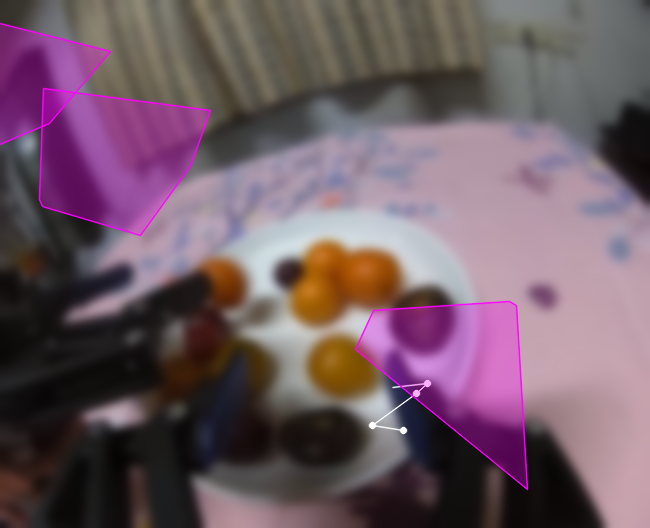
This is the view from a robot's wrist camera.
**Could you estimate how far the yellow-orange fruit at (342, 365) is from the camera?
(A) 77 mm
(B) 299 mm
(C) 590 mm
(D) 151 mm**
D

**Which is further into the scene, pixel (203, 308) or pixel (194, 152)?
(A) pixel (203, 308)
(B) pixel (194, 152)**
B

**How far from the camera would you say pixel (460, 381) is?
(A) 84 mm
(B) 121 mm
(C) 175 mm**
B

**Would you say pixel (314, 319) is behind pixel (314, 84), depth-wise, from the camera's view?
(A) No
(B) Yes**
A

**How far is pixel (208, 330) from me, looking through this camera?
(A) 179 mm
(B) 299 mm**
A

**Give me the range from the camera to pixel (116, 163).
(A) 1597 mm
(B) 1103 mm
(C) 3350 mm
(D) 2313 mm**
B

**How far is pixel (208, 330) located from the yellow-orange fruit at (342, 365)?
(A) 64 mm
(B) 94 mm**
B

